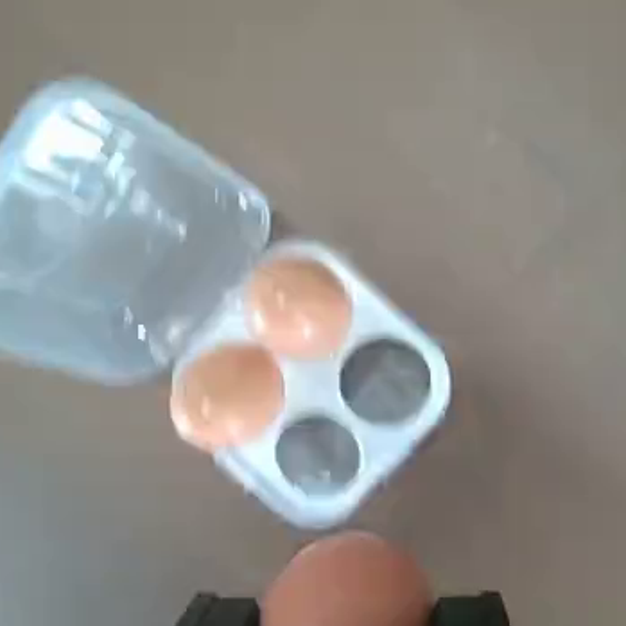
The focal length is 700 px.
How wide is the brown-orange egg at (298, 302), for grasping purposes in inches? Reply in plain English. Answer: My estimate is 1.7 in.
